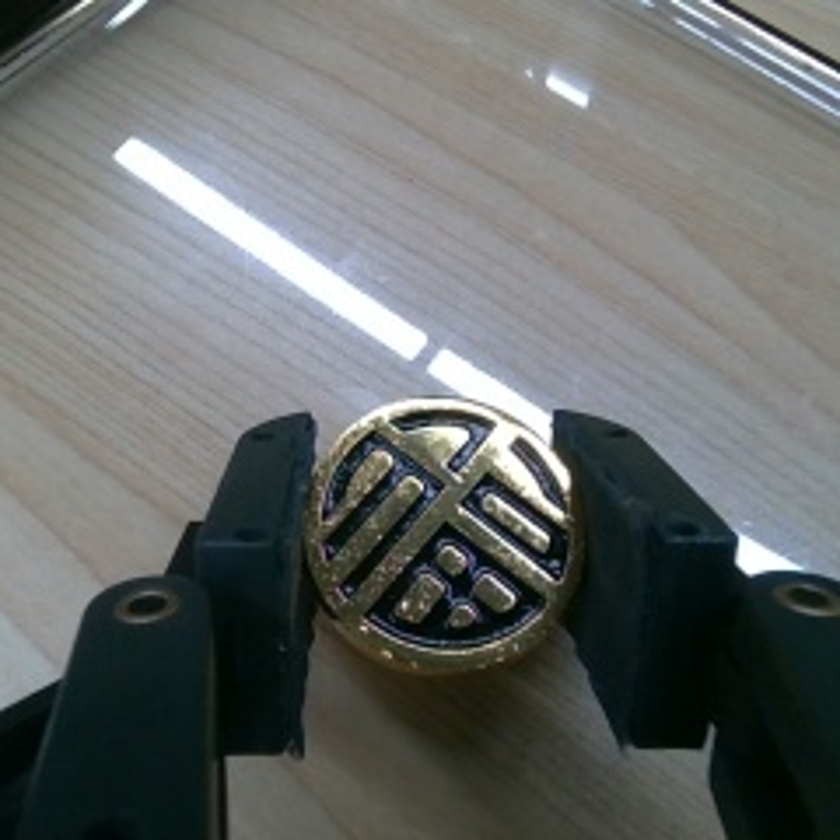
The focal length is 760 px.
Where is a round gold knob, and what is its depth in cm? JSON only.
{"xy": [439, 533], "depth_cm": 8.8}
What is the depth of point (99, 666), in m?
0.060
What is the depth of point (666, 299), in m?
0.134
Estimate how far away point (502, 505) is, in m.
0.088
